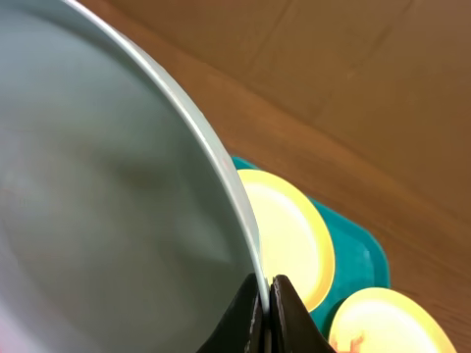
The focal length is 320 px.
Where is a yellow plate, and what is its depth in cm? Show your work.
Pixel: (295, 241)
Opposite edges: (277, 177), (311, 310)
Size in pixels = sqrt((311 - 277)^2 + (310 - 177)^2) = 137 px
True size: about 17.3 cm
Distance = focal length * true size / size in pixels = 320 * 17.3 / 137 = 40.4 cm
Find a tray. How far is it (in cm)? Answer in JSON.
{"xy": [361, 270], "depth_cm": 44.8}
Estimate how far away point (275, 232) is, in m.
0.407
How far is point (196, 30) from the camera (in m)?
0.510
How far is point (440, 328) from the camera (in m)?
0.432
